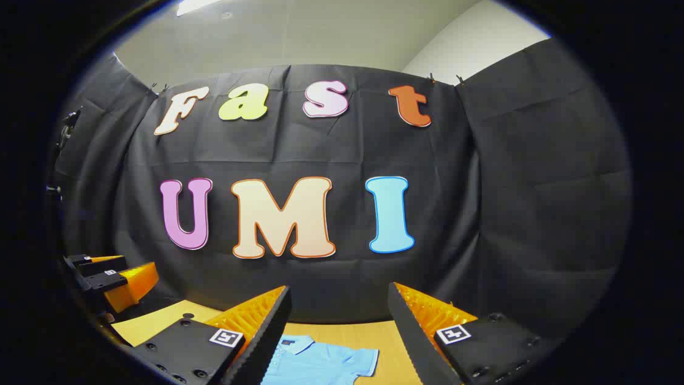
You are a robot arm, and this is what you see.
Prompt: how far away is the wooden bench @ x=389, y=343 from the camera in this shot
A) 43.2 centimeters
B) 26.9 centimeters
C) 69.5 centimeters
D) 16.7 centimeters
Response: A) 43.2 centimeters

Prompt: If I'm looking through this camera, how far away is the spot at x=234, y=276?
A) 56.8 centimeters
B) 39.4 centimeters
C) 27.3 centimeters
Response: A) 56.8 centimeters

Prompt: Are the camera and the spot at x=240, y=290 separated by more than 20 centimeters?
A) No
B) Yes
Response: B) Yes

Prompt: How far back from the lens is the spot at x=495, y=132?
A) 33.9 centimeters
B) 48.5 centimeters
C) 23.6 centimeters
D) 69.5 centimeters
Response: D) 69.5 centimeters

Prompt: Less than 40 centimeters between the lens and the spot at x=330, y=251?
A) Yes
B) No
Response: B) No

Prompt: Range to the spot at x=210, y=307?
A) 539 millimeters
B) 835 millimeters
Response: A) 539 millimeters

